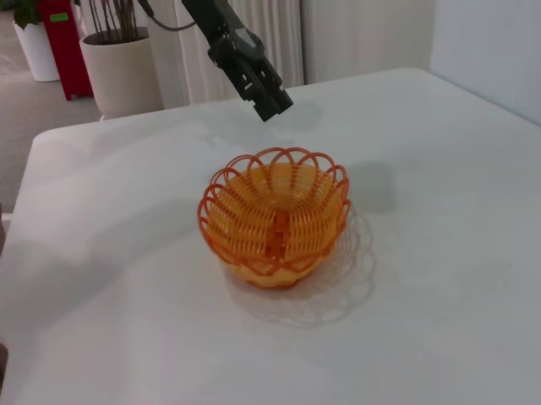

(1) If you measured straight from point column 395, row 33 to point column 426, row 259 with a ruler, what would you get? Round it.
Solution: Approximately 87 centimetres
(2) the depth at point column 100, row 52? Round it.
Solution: Approximately 192 centimetres
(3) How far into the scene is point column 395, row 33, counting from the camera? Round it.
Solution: Approximately 115 centimetres
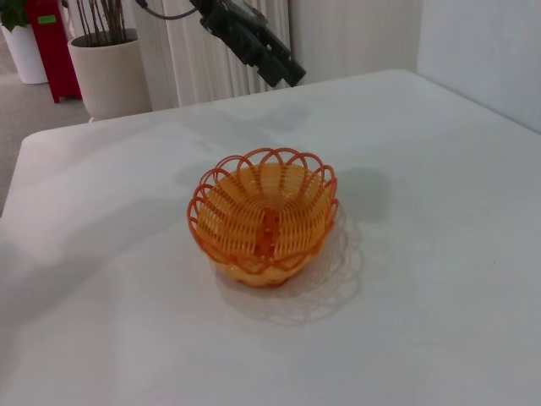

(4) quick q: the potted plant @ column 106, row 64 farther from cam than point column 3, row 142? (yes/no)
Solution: No
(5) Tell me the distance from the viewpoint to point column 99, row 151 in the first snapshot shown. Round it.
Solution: Approximately 64 centimetres
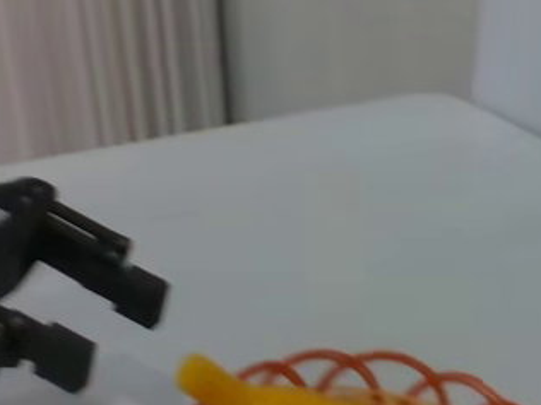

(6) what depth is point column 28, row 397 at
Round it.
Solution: Approximately 45 centimetres
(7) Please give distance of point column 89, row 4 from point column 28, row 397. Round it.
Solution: Approximately 123 centimetres
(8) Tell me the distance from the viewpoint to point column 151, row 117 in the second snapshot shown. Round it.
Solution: Approximately 73 centimetres
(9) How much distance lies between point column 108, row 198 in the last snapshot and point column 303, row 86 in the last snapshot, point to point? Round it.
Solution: Approximately 88 centimetres
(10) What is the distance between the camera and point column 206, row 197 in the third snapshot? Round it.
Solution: Approximately 64 centimetres
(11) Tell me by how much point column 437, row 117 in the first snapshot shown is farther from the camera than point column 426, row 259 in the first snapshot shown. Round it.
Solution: Approximately 24 centimetres
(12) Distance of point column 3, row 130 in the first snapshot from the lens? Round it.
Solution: Approximately 236 centimetres
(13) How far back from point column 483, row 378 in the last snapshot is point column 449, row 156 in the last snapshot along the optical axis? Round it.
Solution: Approximately 25 centimetres
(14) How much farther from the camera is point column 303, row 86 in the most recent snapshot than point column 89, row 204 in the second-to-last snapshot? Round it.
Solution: 97 centimetres
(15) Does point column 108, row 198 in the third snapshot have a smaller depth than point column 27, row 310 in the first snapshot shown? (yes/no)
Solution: No
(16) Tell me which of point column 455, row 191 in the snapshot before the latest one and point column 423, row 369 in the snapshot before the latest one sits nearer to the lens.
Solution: Point column 423, row 369 in the snapshot before the latest one
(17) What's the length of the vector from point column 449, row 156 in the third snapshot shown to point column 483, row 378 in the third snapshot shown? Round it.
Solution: Approximately 27 centimetres
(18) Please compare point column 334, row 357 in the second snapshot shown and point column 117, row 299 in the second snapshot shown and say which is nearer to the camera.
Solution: Point column 334, row 357 in the second snapshot shown
